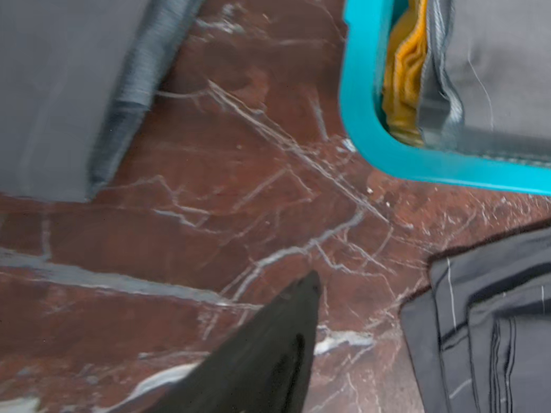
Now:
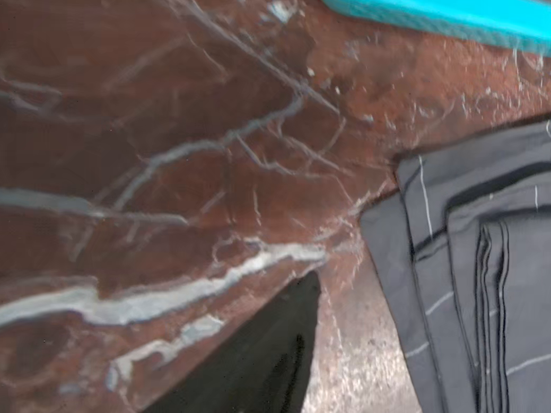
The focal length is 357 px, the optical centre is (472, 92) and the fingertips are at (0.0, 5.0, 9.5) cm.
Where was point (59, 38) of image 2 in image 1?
[210, 173]
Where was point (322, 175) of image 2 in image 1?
[373, 274]
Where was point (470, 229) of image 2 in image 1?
[486, 323]
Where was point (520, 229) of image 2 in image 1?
[527, 326]
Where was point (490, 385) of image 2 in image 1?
out of view
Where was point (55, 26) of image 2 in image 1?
[209, 165]
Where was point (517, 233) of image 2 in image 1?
[523, 329]
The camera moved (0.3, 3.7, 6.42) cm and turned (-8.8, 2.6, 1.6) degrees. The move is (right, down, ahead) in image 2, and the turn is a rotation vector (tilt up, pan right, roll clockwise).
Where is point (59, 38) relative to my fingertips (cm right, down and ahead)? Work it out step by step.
Same point in image 1: (210, 173)
Lens distortion: small
Without the rotation = (210, 173) rotated by (8.8, -2.6, -1.6) degrees = (193, 126)
Parallax in x = 193 − 59 = 134 px
Pixels from centre = 193 − 472 = -279 px
Depth = (focal length × move right − pixels from centre × move ahead) / parallax = (357 × 0.3 − (-279) × 6.42) / 134 = (107.1 − (-1791.18)) / 134 = 1898.28 / 134 = 14.2 cm
Right of the camera ≈ -16.5 cm
Down from the camera ≈ -2.0 cm
From the fingertips = (right, down, depth) − fingertips = (-16.5, -2.0, 14.2) − (0.0, 5.0, 9.5) = (-16.5, -7.0, 4.7) cm
If I closed now, would that point be between the fingertips? no
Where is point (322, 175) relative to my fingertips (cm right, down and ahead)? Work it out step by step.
Same point in image 1: (373, 274)
Lens distortion: small
Without the rotation = (373, 274) rotated by (8.8, -2.6, -1.6) degrees = (366, 214)
Parallax in x = 366 − 322 = 44 px
Pixels from centre = 366 − 472 = -106 px
Depth = (focal length × move right − pixels from centre × move ahead) / parallax = (357 × 0.3 − (-106) × 6.42) / 44 = (107.1 − (-680.52)) / 44 = 787.62 / 44 = 17.9 cm
Right of the camera ≈ -7.5 cm
Down from the camera ≈ 3.9 cm
From the fingertips = (right, down, depth) − fingertips = (-7.5, 3.9, 17.9) − (0.0, 5.0, 9.5) = (-7.5, -1.1, 8.4) cm
If I closed now, would that point be between the fingertips? no
